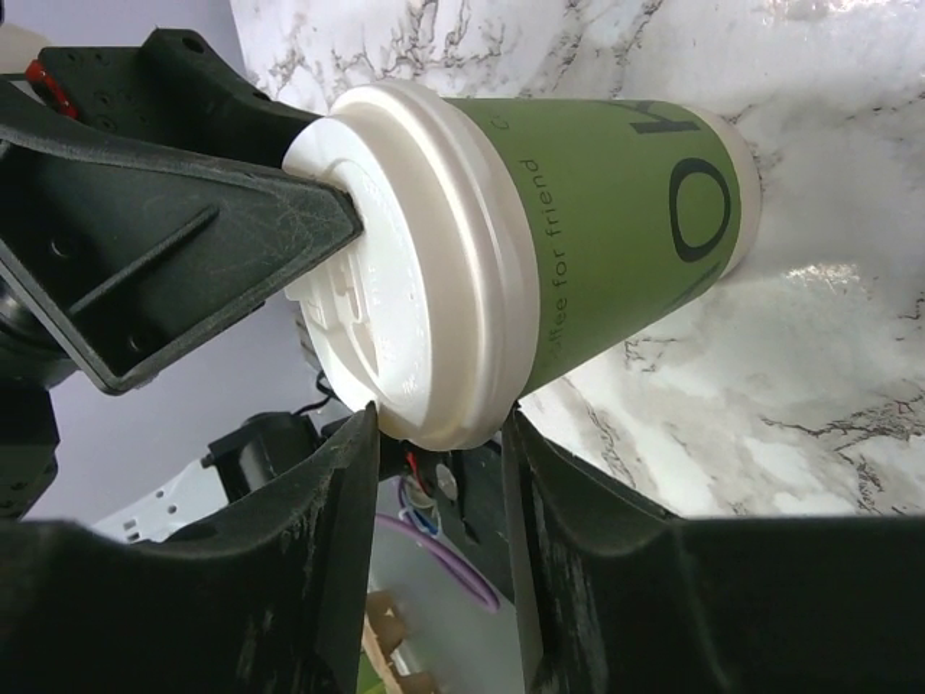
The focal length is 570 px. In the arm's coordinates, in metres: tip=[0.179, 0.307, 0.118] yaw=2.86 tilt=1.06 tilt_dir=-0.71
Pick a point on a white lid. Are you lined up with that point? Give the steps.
White lid: pixel (422, 314)
Where the gripper would land if lowered straight down: (708, 325)
Offset right in the picture ≈ 0.019 m (measured in the arm's xy plane; from this camera angle, the point appears left of the landing spot)
Offset up in the picture ≈ 0.043 m
Picture right, in the arm's axes = (cos(yaw), sin(yaw)) = (cos(2.86), sin(2.86)) = (-0.961, 0.278)
Picture up, in the arm's axes = (-sin(yaw), cos(yaw)) = (-0.278, -0.961)
Move = offset right × picture right + offset up × picture up = 0.019 × (-0.961, 0.278) + 0.043 × (-0.278, -0.961) = (-0.030, -0.036) m
Goal = tip + move = (0.179, 0.307) + (-0.030, -0.036) = (0.149, 0.271) m
Distance to move = √((-0.030)² + (-0.036)²) = 0.047 m
Lined up (within 0.02 m)? 0.047 ≥ 0.02, so no
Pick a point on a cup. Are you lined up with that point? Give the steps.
Cup: pixel (538, 230)
Where the gripper would land if lowered straight down: (708, 325)
Offset right in the picture ≈ 0.022 m (measured in the arm's xy plane; from this camera angle, the point appears left of the landing spot)
Offset up in the picture ≈ 0.055 m
Picture right, in the arm's axes = (cos(yaw), sin(yaw)) = (cos(2.86), sin(2.86)) = (-0.961, 0.278)
Picture up, in the arm's axes = (-sin(yaw), cos(yaw)) = (-0.278, -0.961)
Move = offset right × picture right + offset up × picture up = 0.022 × (-0.961, 0.278) + 0.055 × (-0.278, -0.961) = (-0.036, -0.047) m
Goal = tip + move = (0.179, 0.307) + (-0.036, -0.047) = (0.143, 0.260) m
Distance to move = √((-0.036)² + (-0.047)²) = 0.059 m
Lined up (within 0.02 m)? 0.059 ≥ 0.02, so no
